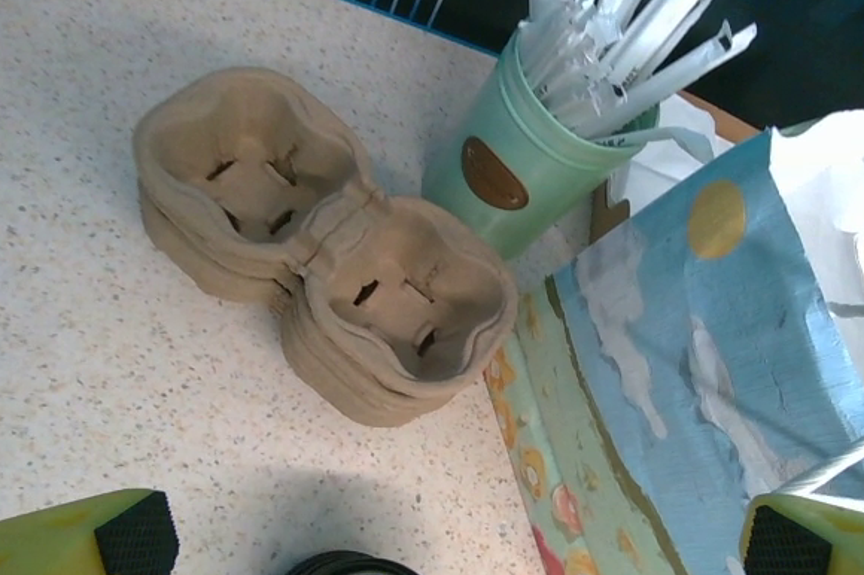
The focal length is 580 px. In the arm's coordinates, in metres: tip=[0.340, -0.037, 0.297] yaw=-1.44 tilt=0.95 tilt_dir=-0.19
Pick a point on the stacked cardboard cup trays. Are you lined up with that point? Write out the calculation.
Stacked cardboard cup trays: pixel (326, 249)
Spot straight below the gripper: (258, 544)
Gap right in the picture ≈ 0.004 m
Gap up in the picture ≈ 0.141 m
Picture right, in the arm's axes = (cos(yaw), sin(yaw)) = (cos(-1.44), sin(-1.44)) = (0.130, -0.991)
Picture up, in the arm's axes = (-sin(yaw), cos(yaw)) = (0.991, 0.130)
Move = gap right × picture right + gap up × picture up = 0.004 × (0.130, -0.991) + 0.141 × (0.991, 0.130) = (0.140, 0.014) m
New position = tip + move = (0.340, -0.037) + (0.140, 0.014) = (0.480, -0.023) m
Length of the move = √(0.140² + 0.014²) = 0.141 m
Lined up (within 0.02 m)? 0.141 ≥ 0.02, so no
